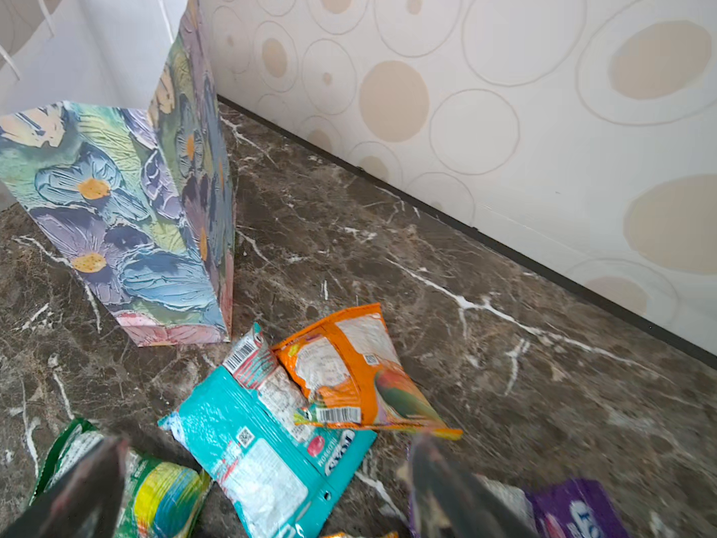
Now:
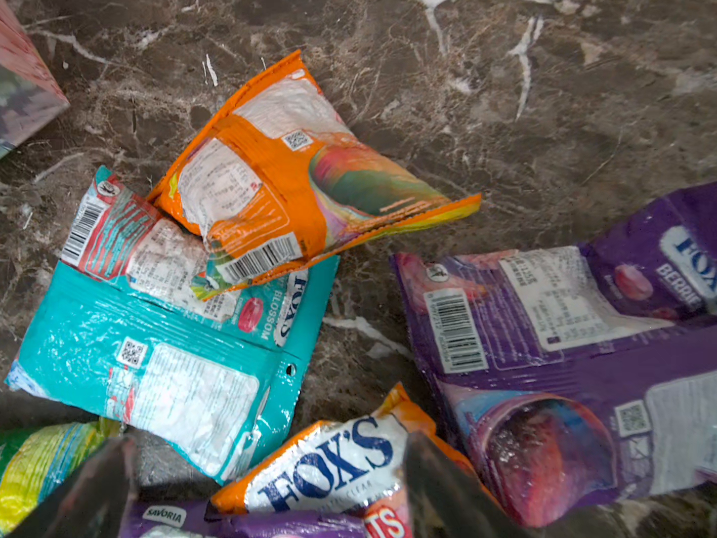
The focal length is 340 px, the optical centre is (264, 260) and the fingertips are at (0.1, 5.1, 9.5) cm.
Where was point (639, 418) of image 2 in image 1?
out of view
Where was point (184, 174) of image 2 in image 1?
[305, 349]
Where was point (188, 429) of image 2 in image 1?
[257, 503]
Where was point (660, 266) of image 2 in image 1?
[569, 524]
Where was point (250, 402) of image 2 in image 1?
[298, 503]
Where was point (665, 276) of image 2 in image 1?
[572, 532]
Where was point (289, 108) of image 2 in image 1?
[368, 337]
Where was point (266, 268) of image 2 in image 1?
[339, 420]
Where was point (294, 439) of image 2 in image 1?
out of view
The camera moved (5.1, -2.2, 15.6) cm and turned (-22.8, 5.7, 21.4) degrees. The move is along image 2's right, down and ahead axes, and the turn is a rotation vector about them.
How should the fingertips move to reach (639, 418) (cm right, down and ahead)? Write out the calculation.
Match in image 1: out of view, so can't triangulate
Depth ≈ 13.9 cm
Right of the camera ≈ 15.4 cm
Down from the camera ≈ 6.0 cm
Offset = (right, down, depth) - fingertips = (15.4, 6.0, 13.9) - (0.1, 5.1, 9.5) = (15.3, 0.9, 4.4) cm
Between the fingers? no
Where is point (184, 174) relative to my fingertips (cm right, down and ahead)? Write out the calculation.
Match in image 1: (305, 349)
Lens distortion: small
Without the rotation = (305, 349) rotated by (22.8, -5.7, -21.4) degrees = (275, 200)
Shift in x = 275 - 184 = 91 px
Pixels from centre = 275 - 264 = 11 px
Depth = (focal length * move right - pixels from centre * move ahead) / shift = (340 * 5.1 - 11 * 15.6) / 91 = (1734 - 171.6) / 91 = 1562.4 / 91 = 17.2 cm
Right of the camera ≈ -4.0 cm
Down from the camera ≈ -4.1 cm
Offset = (right, down, depth) - fingertips = (-4.0, -4.1, 17.2) - (0.1, 5.1, 9.5) = (-4.1, -9.2, 7.7) cm
Between the fingers? no
